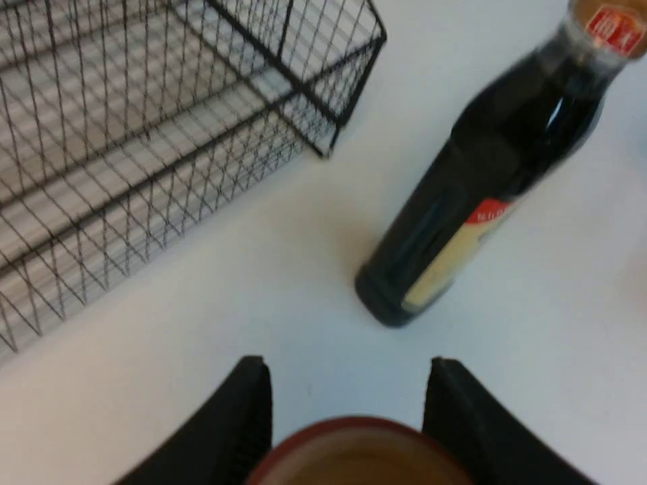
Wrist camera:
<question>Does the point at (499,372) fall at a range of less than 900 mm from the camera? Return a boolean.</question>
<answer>True</answer>
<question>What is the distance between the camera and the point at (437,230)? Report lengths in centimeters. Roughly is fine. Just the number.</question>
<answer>32</answer>
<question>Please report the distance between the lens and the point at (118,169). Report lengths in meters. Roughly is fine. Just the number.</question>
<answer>0.41</answer>
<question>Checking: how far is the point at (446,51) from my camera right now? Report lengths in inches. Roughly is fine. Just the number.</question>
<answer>25</answer>
